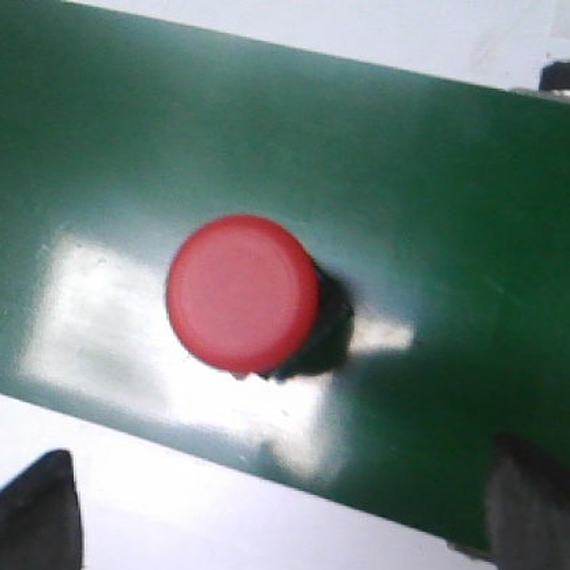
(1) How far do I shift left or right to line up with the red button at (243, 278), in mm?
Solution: left: 10 millimetres
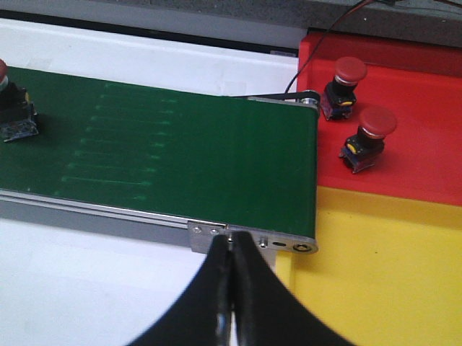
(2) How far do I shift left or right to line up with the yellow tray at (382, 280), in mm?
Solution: right: 147 millimetres
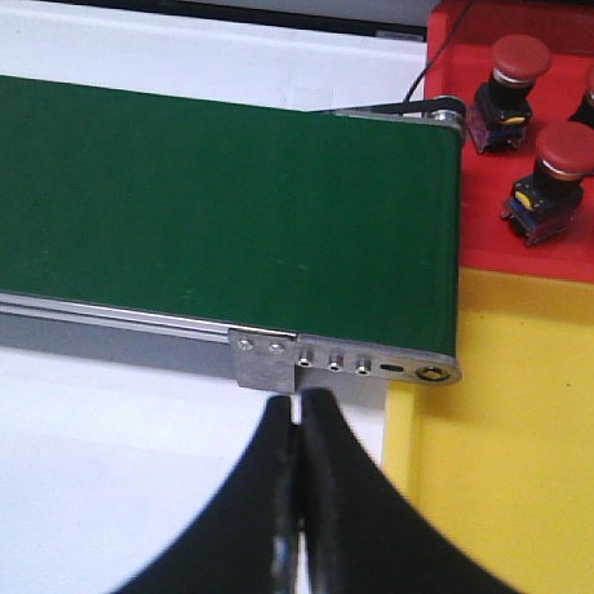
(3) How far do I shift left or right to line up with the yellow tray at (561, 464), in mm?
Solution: right: 138 millimetres
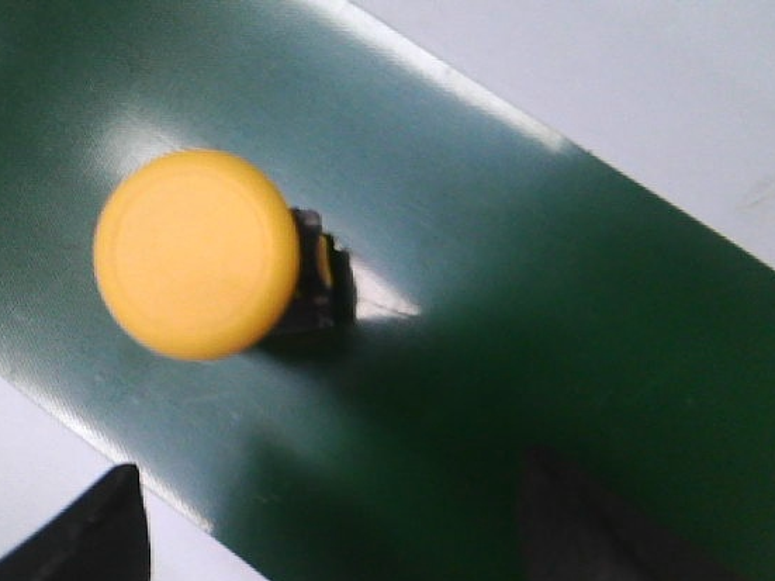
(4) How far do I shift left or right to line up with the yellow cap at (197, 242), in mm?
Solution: left: 26 millimetres
